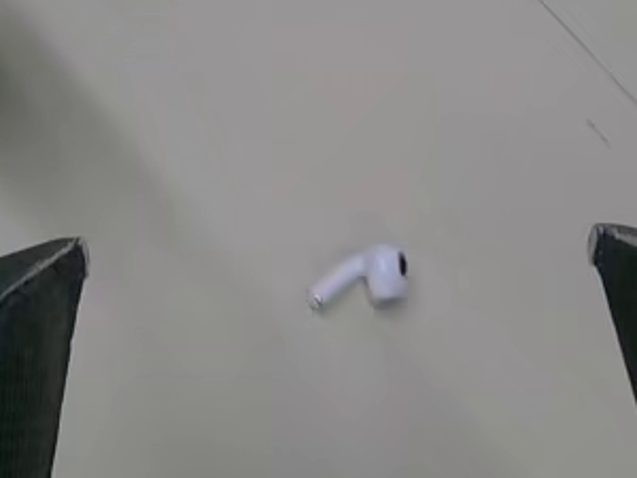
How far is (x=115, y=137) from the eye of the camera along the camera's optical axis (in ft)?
0.810

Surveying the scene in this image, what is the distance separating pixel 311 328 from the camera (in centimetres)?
24.0

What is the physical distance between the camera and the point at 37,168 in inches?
9.32

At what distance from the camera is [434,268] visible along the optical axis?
0.257 meters

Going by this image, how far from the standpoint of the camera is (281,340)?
9.29 inches

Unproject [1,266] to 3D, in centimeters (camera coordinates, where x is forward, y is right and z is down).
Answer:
(8.7, -3.4, 0.3)

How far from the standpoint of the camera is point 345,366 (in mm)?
237

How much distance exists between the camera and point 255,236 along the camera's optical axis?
24.7 centimetres

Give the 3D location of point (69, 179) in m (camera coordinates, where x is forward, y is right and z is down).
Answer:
(0.238, -0.073, -0.017)

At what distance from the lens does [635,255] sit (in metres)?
0.094

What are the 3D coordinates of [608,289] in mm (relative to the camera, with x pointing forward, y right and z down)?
(102, 35, 6)

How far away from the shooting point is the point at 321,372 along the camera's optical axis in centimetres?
23.5
